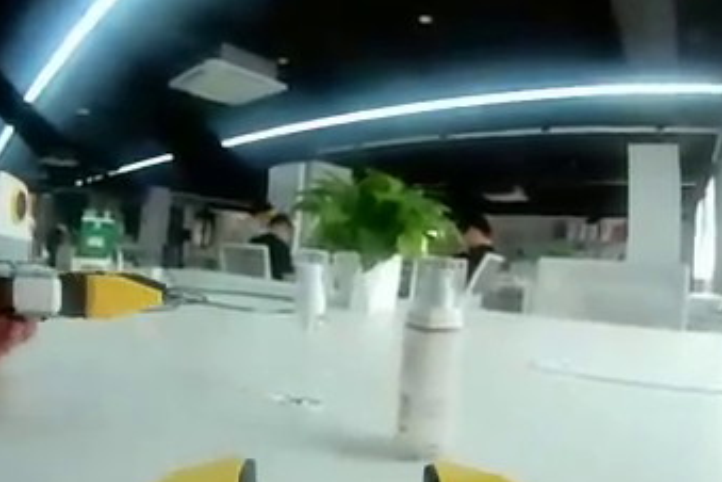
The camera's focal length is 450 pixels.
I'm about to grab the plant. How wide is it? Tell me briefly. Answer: The plant: about 7.7 inches.
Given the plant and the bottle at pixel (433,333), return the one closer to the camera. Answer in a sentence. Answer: The bottle is nearer.
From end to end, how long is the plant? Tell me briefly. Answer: Probably 11.0 inches.
